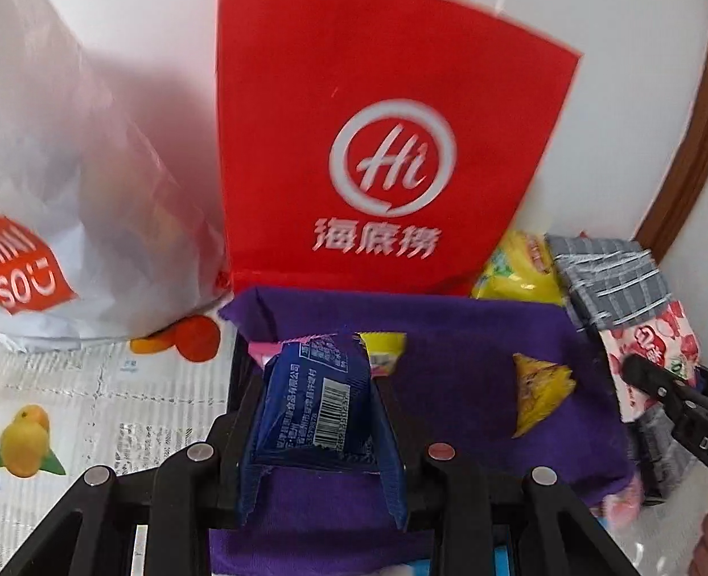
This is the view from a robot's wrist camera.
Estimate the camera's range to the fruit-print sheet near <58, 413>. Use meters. approximately 0.19 meters
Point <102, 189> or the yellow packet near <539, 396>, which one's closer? point <102, 189>
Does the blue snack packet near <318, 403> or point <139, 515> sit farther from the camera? the blue snack packet near <318, 403>
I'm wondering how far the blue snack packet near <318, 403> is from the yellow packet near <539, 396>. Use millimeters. approximately 225 millimeters
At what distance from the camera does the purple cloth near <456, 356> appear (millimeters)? approximately 298 millimeters
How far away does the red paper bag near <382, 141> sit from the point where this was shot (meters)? approximately 0.20 meters
